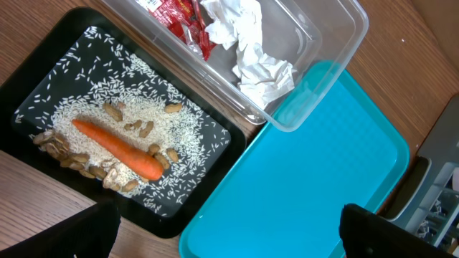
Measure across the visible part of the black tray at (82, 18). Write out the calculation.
Actual span ≈ 28.7 cm
Edges: (24, 61), (203, 201)
Span in the image = √((203 − 24)² + (201 − 61)²) = 227 px
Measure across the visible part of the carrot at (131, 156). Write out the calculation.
Actual span ≈ 12.7 cm
Edges: (79, 119), (160, 176)
Span in the image = √((160 − 79)² + (176 − 119)²) = 99 px
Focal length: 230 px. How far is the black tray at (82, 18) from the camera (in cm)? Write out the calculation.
Distance from the camera = focal length × actual span ÷ span in the image = 230 × 28.7 ÷ 227 = 29.1 cm
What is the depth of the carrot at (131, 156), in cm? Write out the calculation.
Distance from the camera = focal length × actual span ÷ span in the image = 230 × 12.7 ÷ 99 = 29.5 cm
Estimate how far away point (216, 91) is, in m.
0.351
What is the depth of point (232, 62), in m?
0.340
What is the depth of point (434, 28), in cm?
45.7
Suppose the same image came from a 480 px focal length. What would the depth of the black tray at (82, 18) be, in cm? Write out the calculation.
Distance from the camera = focal length × actual span ÷ span in the image = 480 × 28.7 ÷ 227 = 60.7 cm
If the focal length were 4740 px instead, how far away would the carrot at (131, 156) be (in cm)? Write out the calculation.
Distance from the camera = focal length × actual span ÷ span in the image = 4740 × 12.7 ÷ 99 = 608.1 cm
